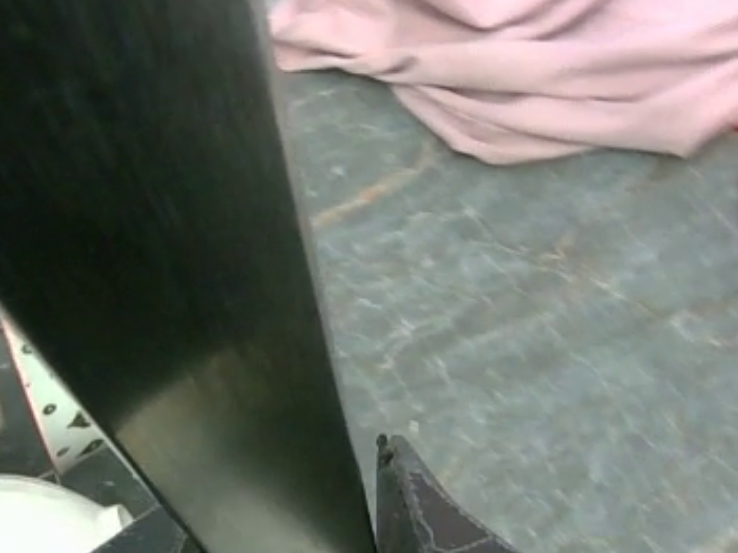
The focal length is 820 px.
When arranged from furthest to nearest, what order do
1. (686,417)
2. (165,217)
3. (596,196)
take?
(596,196) → (686,417) → (165,217)

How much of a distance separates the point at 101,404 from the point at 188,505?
2.2 cm

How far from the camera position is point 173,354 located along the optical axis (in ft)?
0.228

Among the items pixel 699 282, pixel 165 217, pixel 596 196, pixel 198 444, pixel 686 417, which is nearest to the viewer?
pixel 165 217

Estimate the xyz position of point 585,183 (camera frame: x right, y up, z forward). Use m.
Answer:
(0.115, 0.048, 0.455)

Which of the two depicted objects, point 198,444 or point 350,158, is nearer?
point 198,444

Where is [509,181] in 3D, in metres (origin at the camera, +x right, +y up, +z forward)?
(0.076, 0.050, 0.459)

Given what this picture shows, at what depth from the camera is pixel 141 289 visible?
6.3cm

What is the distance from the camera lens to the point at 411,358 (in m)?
0.406

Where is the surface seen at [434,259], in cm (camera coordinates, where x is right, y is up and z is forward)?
(3.3, 0.8, 43.6)

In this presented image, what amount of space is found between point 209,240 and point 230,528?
0.154 feet

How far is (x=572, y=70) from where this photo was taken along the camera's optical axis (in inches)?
17.95

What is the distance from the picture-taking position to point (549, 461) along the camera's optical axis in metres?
0.371

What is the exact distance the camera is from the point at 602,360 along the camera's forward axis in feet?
1.302

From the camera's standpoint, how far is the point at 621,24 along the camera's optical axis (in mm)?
470

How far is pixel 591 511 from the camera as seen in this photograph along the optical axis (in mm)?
357

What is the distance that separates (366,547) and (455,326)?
301 mm

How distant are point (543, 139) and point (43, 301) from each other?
0.424 meters

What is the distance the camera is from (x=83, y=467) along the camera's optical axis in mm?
368

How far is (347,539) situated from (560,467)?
27.8 cm

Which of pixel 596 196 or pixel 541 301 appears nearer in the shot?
pixel 541 301

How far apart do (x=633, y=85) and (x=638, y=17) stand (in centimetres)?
4.3

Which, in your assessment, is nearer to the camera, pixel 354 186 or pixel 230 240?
pixel 230 240
